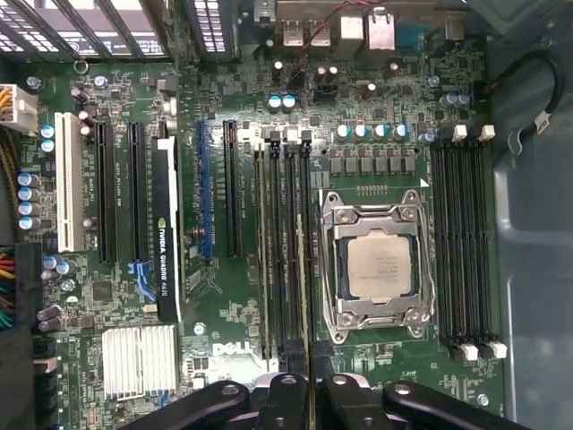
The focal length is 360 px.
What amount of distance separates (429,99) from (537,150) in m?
0.076

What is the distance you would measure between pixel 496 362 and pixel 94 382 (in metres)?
0.276

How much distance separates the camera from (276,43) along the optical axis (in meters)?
0.237

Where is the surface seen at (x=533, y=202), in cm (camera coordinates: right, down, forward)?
(15.9, -1.2, 22.6)

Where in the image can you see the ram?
(303,269)

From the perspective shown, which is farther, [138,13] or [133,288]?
[133,288]

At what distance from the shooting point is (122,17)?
18.8 cm

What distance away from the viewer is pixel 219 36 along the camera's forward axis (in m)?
0.208

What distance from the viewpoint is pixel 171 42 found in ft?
0.637

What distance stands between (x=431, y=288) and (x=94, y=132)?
0.808 feet

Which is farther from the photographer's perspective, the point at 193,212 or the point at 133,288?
the point at 133,288

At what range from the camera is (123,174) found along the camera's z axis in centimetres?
23.1

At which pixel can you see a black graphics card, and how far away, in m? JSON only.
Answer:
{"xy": [166, 234], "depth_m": 0.166}

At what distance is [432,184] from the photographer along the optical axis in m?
0.250

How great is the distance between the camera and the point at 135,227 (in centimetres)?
22.8

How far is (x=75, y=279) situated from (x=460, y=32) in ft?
0.975

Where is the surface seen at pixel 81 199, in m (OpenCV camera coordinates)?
(-0.130, -0.013, 0.225)

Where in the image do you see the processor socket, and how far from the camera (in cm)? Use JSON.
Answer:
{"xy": [380, 269], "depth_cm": 23.8}

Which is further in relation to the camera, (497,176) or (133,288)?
(497,176)

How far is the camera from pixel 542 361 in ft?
0.724
